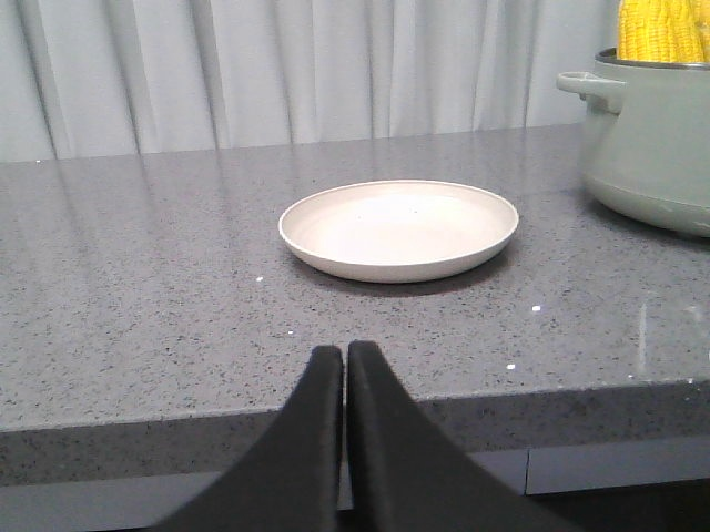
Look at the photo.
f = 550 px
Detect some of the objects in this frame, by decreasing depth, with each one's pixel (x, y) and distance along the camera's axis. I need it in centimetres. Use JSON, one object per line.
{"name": "white shallow bowl", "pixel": [404, 231], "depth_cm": 48.1}
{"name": "yellow corn cob", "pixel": [649, 30], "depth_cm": 46.8}
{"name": "gray-green pot", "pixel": [645, 154], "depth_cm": 42.1}

